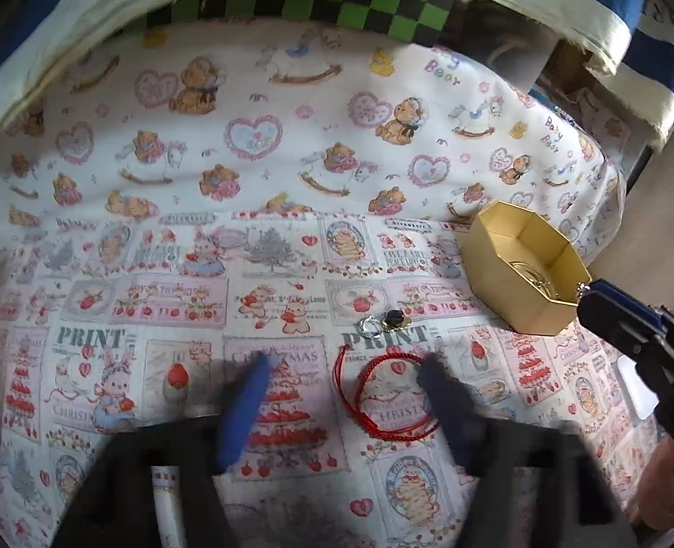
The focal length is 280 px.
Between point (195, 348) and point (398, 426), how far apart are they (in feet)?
0.356

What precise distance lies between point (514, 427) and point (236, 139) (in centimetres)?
19.4

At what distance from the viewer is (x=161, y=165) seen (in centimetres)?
15.0

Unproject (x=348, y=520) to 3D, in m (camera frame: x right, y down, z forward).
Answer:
(0.004, 0.108, 0.088)

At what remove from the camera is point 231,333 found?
5.37 inches

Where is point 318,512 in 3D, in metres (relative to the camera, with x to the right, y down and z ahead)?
(-0.009, 0.103, 0.089)

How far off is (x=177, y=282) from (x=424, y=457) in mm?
165

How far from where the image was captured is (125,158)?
0.136 metres

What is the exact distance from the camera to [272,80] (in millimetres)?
128

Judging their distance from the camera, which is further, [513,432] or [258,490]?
[258,490]

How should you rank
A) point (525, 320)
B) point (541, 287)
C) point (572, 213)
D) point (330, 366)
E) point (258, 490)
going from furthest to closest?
point (572, 213), point (541, 287), point (525, 320), point (330, 366), point (258, 490)

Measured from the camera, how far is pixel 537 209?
25.6 cm

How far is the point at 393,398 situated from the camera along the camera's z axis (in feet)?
0.438

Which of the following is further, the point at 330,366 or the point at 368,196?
the point at 368,196

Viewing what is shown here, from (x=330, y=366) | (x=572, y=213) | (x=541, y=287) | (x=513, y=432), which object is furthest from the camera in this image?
(x=572, y=213)

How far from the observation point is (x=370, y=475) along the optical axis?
105 mm

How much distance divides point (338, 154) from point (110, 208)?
0.176 metres

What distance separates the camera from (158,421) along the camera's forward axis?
0.097 metres

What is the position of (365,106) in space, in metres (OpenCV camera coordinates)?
(0.017, -0.103, 0.151)

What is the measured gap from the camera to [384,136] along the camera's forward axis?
0.171 metres

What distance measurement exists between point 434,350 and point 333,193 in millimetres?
131

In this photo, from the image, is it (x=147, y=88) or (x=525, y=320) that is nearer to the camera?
(x=147, y=88)

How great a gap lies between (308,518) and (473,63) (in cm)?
27.7
